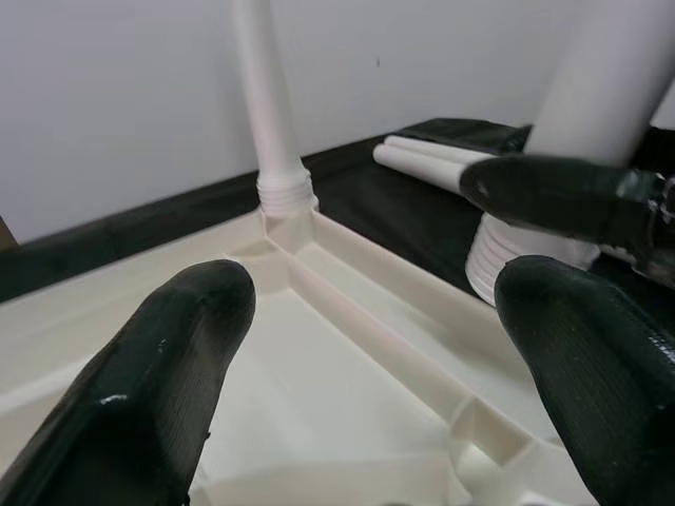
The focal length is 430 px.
Give me the range from the camera to the spot at pixel (396, 261). Answer in m. Reply in plain English. Roughly 0.289 m from the viewpoint.
How far away from the viewer does the spot at pixel (485, 471) sit? Answer in m. Reply in plain English. Approximately 0.177 m.
Distance of the spot at pixel (254, 41) relative to the spot at pixel (324, 303)? Answer in m. Reply in plain English. My estimate is 0.196 m.
Is the distance from the camera to the spot at pixel (324, 303) greater than the distance to the spot at pixel (635, 342)? Write 1 for yes and 0 for no. 1
In terms of depth, which comes first from the camera: the spot at pixel (651, 178) or the spot at pixel (427, 265)? Reply in plain English. The spot at pixel (651, 178), I think.
